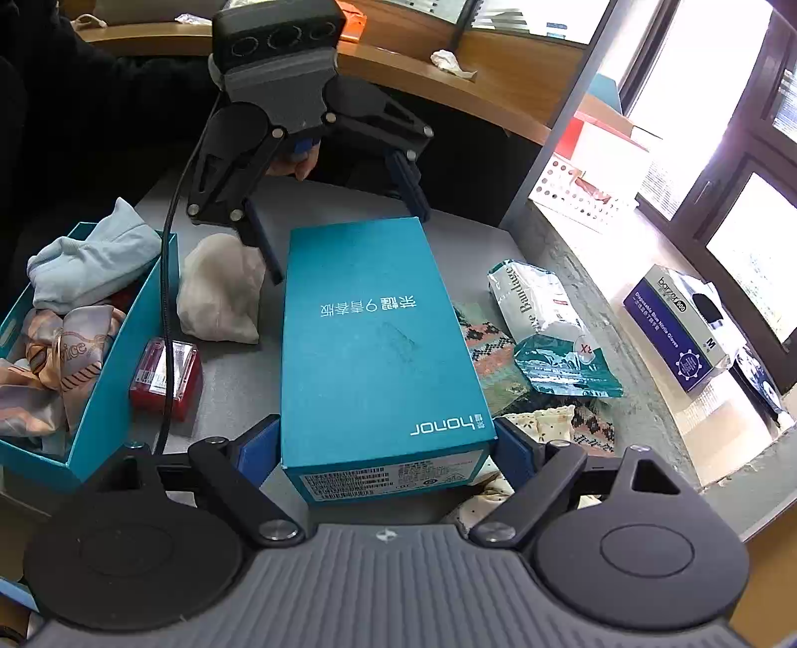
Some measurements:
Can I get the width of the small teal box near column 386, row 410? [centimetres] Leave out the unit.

8

